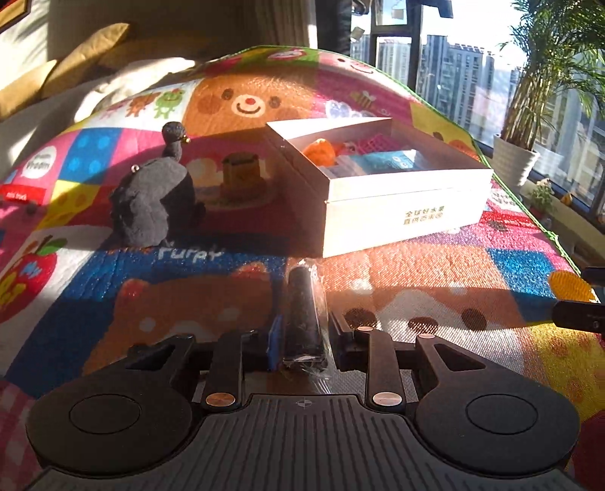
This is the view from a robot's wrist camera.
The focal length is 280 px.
Is the surface at 151,218 farther from the camera than the surface at 447,384, or is it the other way around? Reply in plain English.
Farther: the surface at 151,218
Distance from camera: which is greater, the surface at 141,270 or the surface at 340,90? Reply in plain English.
The surface at 340,90 sits farther back.
For this image, determine the depth of the surface at 146,52. Reply in plain English.
Its depth is about 0.669m.
Camera-to-surface at 269,96 range? Reply in plain English.
Approximately 0.400m.
the depth at the surface at 235,12? Reply in plain English.
Depth: 0.770m.
